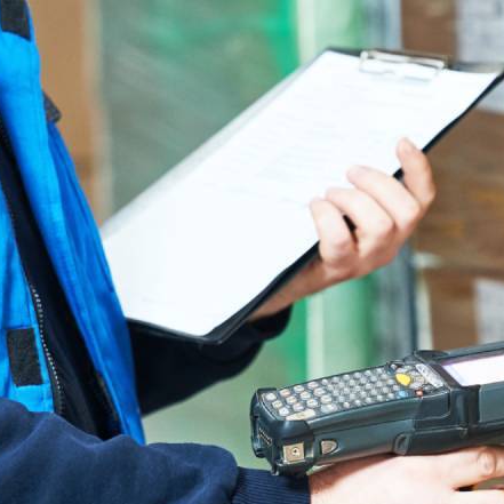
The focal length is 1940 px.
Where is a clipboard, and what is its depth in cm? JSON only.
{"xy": [172, 199], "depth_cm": 144.3}
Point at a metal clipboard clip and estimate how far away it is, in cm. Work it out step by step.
Pixel: (404, 65)
Edge pixels: (361, 61), (446, 68)
Apparent size = sqrt((446 - 361)**2 + (68 - 61)**2) = 85 px
Real size ~ 6.1 cm
Depth = focal length * real size / apparent size = 1940 * 6.1 / 85 = 139.2 cm
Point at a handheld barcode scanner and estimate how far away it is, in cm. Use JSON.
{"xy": [430, 425], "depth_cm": 114.3}
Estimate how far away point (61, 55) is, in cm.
189.1
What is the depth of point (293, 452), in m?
1.122
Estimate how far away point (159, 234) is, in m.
1.425
